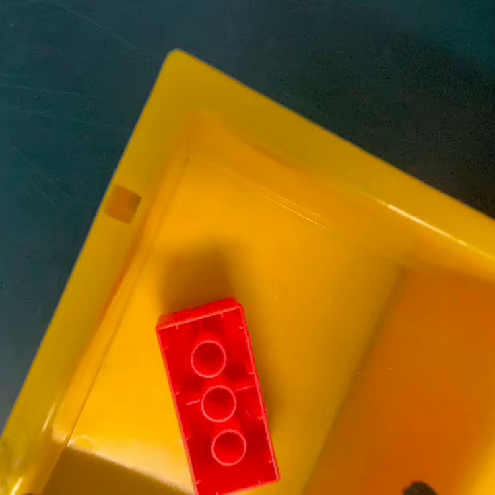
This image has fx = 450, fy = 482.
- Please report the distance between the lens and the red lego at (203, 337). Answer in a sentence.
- The red lego at (203, 337) lies at roughly 15.6 cm from the camera.
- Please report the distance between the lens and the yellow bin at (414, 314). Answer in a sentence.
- The yellow bin at (414, 314) lies at roughly 16.5 cm from the camera.
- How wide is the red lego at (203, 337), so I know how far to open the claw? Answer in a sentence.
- To grasp the red lego at (203, 337), the gripper must open about 3.0 cm.
